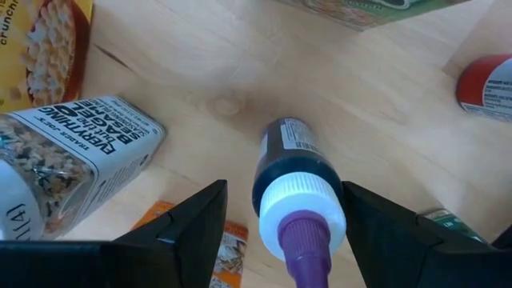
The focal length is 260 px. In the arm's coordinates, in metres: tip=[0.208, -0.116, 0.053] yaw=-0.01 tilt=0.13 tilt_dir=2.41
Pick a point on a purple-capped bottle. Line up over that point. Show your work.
Purple-capped bottle: at (290, 188)
Where the gripper would land: (282, 191)
Gap right in the picture ≈ 0.003 m
Gap up in the picture ≈ 0.014 m
Picture right, in the arm's axes = (cos(yaw), sin(yaw)) = (cos(-0.01), sin(-0.01)) = (1.000, -0.010)
Picture up, in the arm's axes = (-sin(yaw), cos(yaw)) = (0.010, 1.000)
Move = gap right × picture right + gap up × picture up = 0.003 × (1.000, -0.010) + 0.014 × (0.010, 1.000) = (0.003, 0.014) m
Target = tip + move = (0.208, -0.116) + (0.003, 0.014) = (0.211, -0.102) m
Distance to move = √(0.003² + 0.014²) = 0.014 m
Lined up already (within 0.02 m)? 0.014 < 0.02, so yes
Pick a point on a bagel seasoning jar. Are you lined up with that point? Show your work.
Bagel seasoning jar: at (65, 160)
Where the gripper would land: (282, 191)
Gap right in the picture ≈ -0.082 m
Gap up in the picture ≈ 0.017 m
Picture right, in the arm's axes = (cos(yaw), sin(yaw)) = (cos(-0.01), sin(-0.01)) = (1.000, -0.010)
Picture up, in the arm's axes = (-sin(yaw), cos(yaw)) = (0.010, 1.000)
Move = gap right × picture right + gap up × picture up = -0.082 × (1.000, -0.010) + 0.017 × (0.010, 1.000) = (-0.082, 0.018) m
Target = tip + move = (0.208, -0.116) + (-0.082, 0.018) = (0.126, -0.098) m
Distance to move = √((-0.082)² + 0.018²) = 0.084 m
Lined up (within 0.02 m)? 0.084 ≥ 0.02, so no
